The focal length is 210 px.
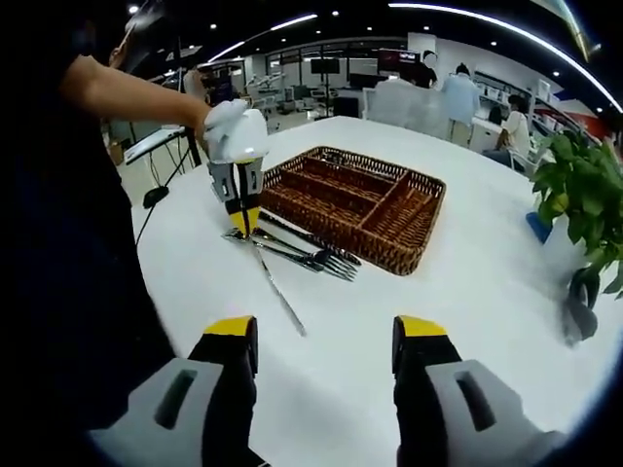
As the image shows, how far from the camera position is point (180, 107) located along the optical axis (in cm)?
20.9

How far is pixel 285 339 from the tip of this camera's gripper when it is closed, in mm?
137

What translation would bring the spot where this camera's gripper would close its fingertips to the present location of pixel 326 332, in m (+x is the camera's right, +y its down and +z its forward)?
(-0.006, 0.074, 0.100)

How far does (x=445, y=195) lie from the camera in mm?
451

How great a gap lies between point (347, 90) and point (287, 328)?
4.802m

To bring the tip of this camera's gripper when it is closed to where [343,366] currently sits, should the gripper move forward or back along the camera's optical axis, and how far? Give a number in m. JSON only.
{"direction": "forward", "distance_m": 0.067}

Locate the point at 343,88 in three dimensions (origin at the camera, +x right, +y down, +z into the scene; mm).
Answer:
(478, -3199, 3952)

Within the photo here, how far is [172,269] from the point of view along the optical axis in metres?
0.298

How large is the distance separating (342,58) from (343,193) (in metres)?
5.582

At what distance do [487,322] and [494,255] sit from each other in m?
0.157

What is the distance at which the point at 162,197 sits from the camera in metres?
0.488

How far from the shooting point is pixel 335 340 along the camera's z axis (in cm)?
22.0

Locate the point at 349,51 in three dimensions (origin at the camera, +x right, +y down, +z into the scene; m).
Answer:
(0.723, -4.619, 3.898)

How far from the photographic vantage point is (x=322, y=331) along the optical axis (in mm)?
230

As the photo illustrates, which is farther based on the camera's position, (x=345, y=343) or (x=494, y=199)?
(x=494, y=199)

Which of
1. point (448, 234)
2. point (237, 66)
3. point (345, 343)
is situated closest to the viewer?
point (345, 343)

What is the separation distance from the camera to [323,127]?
905 mm

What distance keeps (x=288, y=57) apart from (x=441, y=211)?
21.149 ft

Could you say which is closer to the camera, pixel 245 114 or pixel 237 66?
pixel 245 114

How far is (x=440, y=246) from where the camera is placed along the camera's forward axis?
325 millimetres

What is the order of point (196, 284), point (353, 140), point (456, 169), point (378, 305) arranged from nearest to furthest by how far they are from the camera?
point (378, 305), point (196, 284), point (456, 169), point (353, 140)

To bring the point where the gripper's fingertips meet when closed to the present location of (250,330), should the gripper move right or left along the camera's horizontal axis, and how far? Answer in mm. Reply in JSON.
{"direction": "left", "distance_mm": 46}

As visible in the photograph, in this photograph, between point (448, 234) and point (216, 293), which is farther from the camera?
point (448, 234)

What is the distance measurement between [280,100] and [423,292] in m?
5.694

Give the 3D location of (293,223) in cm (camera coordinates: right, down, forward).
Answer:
(-5.3, -0.6, 37.8)

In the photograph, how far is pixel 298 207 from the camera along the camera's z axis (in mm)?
345

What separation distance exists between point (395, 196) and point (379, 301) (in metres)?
0.228
